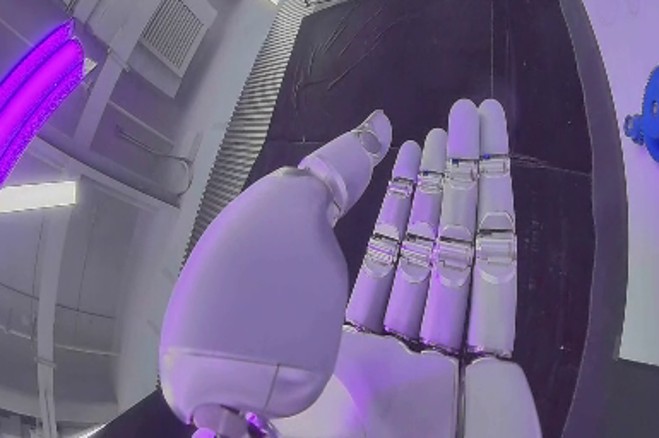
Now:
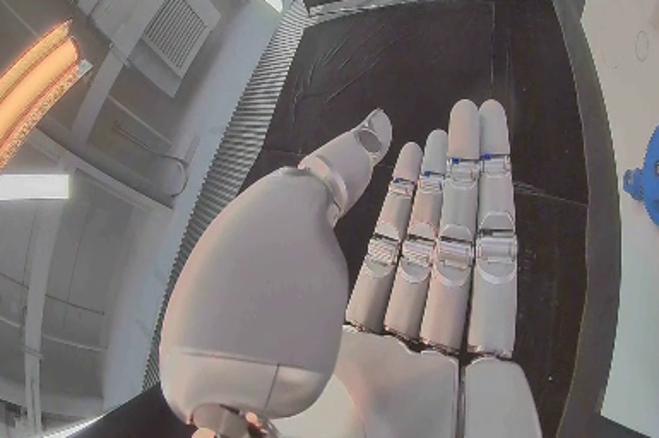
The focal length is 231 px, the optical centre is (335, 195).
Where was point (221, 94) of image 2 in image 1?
[222, 91]
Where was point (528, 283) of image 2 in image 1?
[536, 254]
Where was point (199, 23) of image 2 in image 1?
[196, 21]
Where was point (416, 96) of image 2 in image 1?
[417, 77]
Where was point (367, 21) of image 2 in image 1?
[364, 6]
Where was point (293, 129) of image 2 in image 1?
[296, 118]
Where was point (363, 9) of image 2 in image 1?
out of view
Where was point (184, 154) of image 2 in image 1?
[187, 153]
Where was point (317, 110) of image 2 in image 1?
[319, 97]
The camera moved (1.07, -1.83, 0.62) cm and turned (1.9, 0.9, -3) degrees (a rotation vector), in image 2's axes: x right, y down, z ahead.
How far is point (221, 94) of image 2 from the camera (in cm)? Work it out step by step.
Same point in image 1: (222, 91)
Lens distortion: too large to triangulate
Depth ≈ 177.2 cm
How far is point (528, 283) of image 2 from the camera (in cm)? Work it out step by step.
Same point in image 1: (536, 254)
Lens distortion: too large to triangulate
Depth ≈ 54.0 cm
